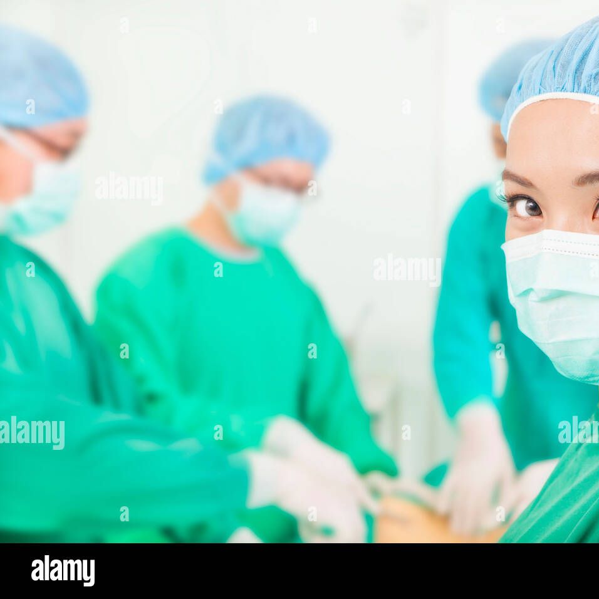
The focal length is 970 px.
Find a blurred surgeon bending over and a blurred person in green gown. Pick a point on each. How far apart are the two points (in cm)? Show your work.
Blurred surgeon bending over: at (472, 344), depth ≈ 159.5 cm
Blurred person in green gown: at (244, 314), depth ≈ 163.7 cm
Offset in the image plane ≈ 38.4 cm
Depth offset = 163.7 - 159.5 = 4.2 cm
Total distance = sqrt(offset in the image plane^2 + depth offset^2) = sqrt(38.4^2 + 4.2^2) = 38.6 cm
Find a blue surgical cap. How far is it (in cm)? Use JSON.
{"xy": [264, 136], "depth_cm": 162.3}
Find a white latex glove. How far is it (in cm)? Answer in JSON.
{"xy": [477, 471], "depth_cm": 159.7}
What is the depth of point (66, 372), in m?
1.570
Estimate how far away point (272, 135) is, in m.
1.623
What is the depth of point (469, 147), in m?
1.599
